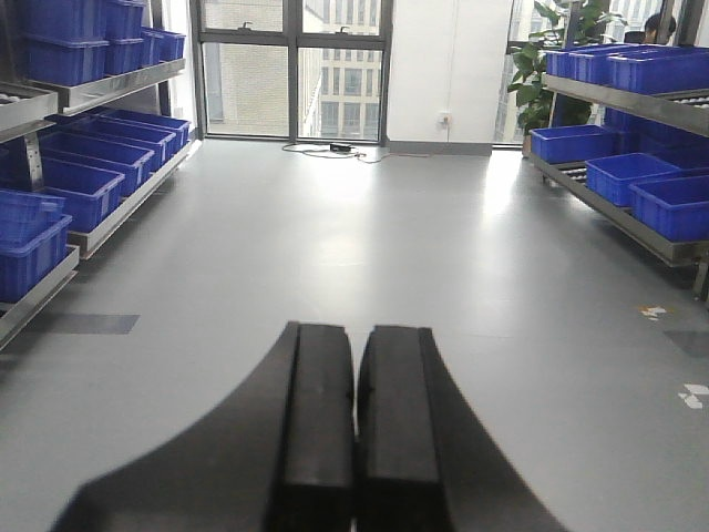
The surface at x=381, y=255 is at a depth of 257.5 centimetres.
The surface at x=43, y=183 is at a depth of 218.3 centimetres.
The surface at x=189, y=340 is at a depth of 181.9 centimetres.
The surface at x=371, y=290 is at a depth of 221.9 centimetres.
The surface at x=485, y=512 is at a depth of 7.0 centimetres.
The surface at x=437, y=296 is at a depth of 218.0 centimetres.
